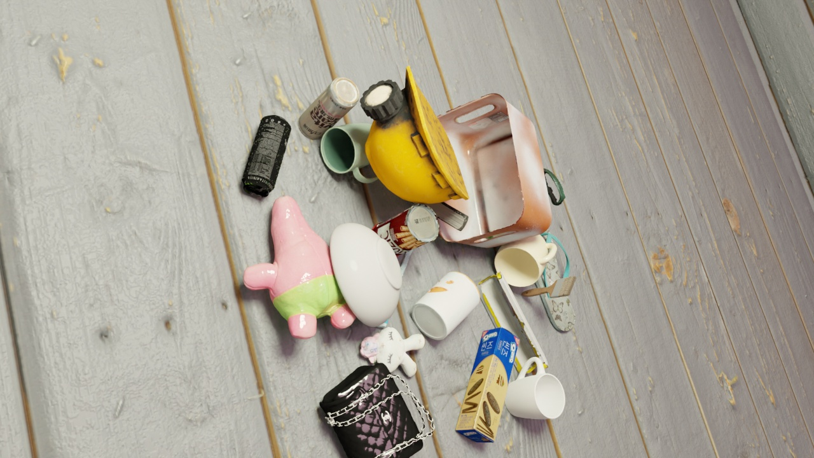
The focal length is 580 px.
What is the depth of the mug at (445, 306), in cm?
105.9
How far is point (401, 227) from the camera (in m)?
0.991
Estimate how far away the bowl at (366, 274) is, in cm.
95.0
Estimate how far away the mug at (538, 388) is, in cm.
111.6
